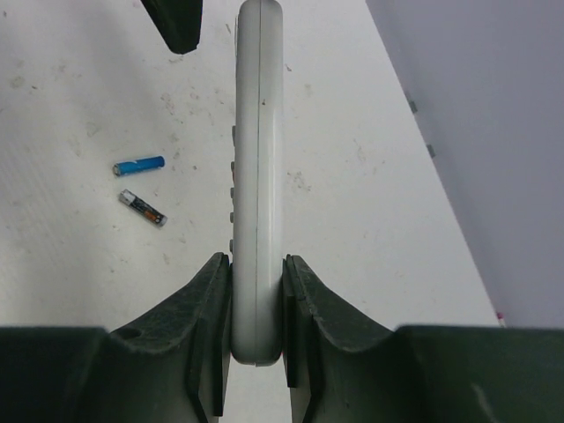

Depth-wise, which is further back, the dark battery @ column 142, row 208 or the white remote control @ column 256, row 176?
the dark battery

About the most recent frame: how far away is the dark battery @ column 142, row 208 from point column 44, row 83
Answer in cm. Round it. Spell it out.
twelve centimetres

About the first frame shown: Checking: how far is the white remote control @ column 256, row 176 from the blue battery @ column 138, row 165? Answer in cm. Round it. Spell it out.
twenty-two centimetres

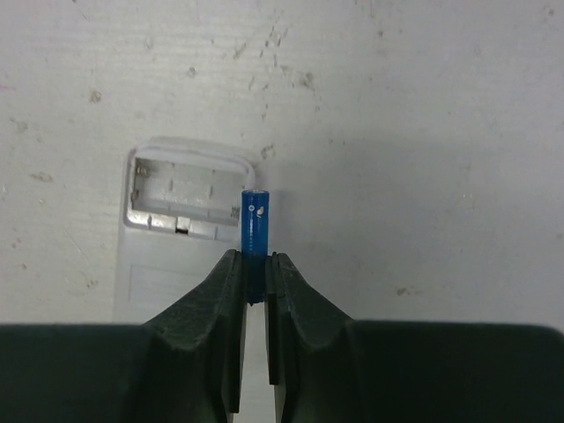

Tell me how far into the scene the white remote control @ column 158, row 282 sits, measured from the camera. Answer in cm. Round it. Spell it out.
eighteen centimetres

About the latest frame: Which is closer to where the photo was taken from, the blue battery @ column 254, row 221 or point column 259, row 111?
the blue battery @ column 254, row 221

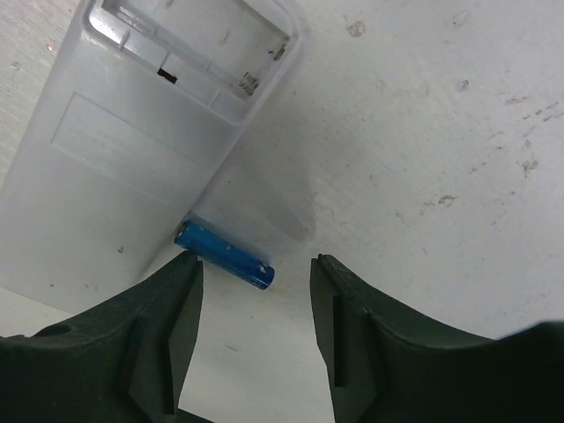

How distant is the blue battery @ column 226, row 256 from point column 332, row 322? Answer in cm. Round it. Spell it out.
five centimetres

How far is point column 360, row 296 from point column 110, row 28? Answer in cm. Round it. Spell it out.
nine centimetres

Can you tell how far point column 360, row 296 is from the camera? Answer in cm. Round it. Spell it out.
ten centimetres

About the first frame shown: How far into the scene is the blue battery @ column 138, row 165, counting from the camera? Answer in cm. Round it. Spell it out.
thirty-one centimetres

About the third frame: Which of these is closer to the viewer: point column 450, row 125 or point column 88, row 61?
point column 88, row 61

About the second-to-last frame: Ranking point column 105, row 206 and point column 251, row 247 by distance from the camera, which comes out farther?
point column 105, row 206

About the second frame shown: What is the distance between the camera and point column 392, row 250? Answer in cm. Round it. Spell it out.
eighteen centimetres

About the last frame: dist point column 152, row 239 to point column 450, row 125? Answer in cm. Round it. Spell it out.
eleven centimetres

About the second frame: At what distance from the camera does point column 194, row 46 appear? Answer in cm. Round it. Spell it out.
sixteen centimetres

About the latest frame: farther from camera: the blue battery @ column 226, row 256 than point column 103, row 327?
yes

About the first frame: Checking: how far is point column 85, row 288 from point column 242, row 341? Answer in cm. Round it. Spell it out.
twenty-one centimetres

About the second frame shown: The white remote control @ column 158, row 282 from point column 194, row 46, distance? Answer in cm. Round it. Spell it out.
eleven centimetres

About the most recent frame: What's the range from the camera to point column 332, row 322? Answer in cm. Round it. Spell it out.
eleven centimetres

